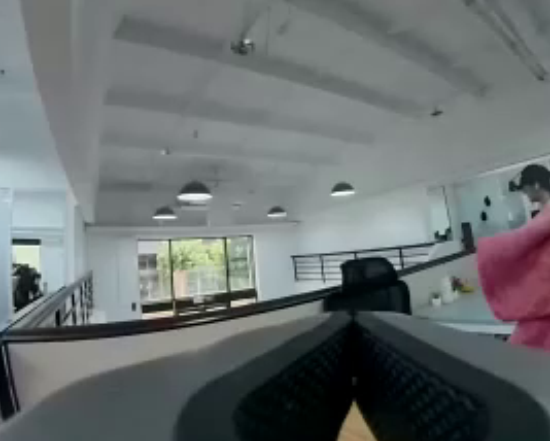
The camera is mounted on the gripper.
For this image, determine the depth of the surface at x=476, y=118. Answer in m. 4.850
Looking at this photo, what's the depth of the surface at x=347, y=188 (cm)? 627.7
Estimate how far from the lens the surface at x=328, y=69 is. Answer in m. 4.237
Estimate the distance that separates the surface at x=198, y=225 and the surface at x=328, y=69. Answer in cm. 496.9
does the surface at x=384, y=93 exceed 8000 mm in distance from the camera no
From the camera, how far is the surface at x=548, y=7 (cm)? 218.6
